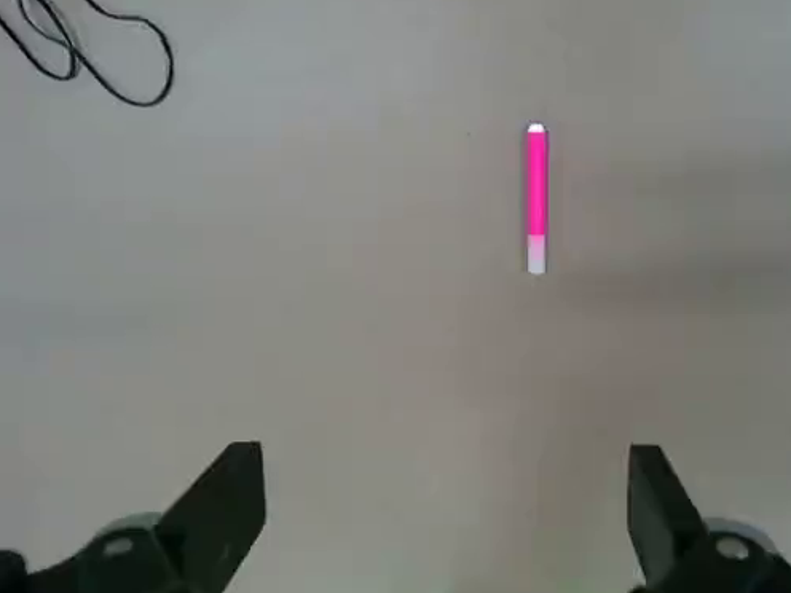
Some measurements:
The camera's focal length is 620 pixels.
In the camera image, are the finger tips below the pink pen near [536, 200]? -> Yes.
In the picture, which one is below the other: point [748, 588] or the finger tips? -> In the picture, point [748, 588] is below the finger tips.
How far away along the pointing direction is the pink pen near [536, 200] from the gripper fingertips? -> Roughly 41.1 centimetres ahead of the tips.
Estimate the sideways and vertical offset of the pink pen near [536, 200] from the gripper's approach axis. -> It's 5.0 centimetres right and 4.6 centimetres up in the gripper's frame.
